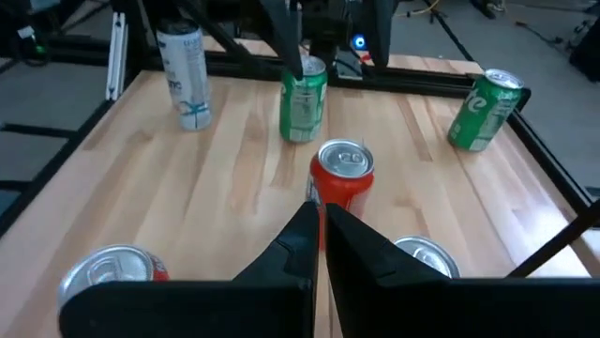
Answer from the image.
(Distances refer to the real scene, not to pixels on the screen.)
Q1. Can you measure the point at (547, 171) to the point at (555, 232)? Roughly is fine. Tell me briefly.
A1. 13 centimeters

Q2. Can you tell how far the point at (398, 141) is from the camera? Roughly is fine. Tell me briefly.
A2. Close to 52 centimeters.

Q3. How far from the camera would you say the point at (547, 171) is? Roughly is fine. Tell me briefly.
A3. I'd estimate 49 centimeters.

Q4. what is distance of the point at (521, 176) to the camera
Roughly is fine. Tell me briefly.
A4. It's roughly 48 centimeters from the lens.

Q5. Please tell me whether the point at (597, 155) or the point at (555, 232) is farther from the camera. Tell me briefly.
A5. Looks like the point at (597, 155).

